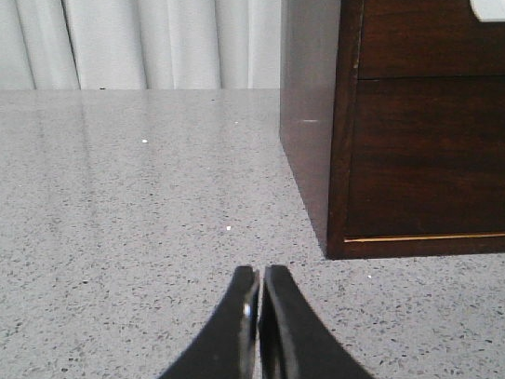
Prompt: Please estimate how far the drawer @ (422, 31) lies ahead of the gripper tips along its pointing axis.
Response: About 6.1 in, forward only.

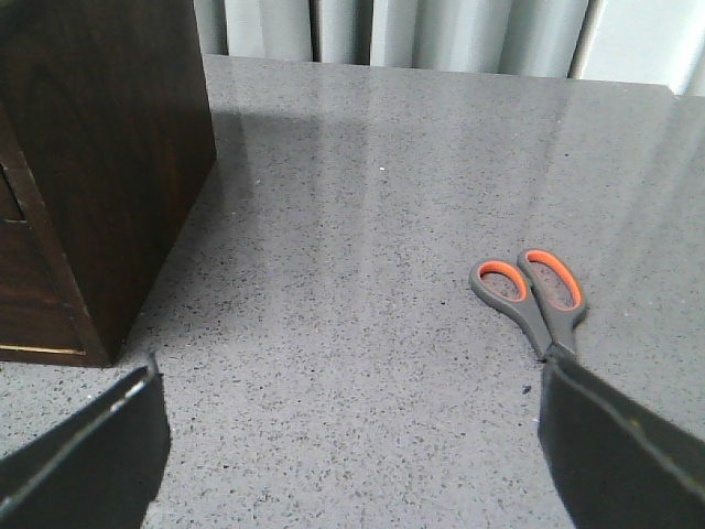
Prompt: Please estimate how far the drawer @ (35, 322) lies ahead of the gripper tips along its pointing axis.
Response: About 7.1 in, forward only.

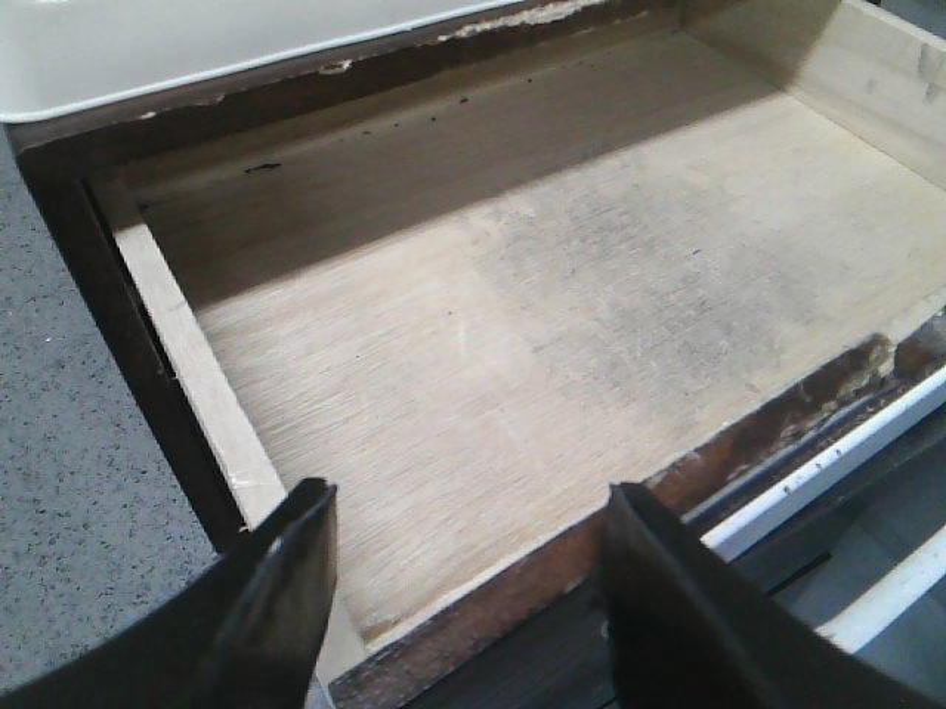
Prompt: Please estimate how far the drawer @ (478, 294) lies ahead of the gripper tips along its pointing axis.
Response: About 6.3 in, forward only.

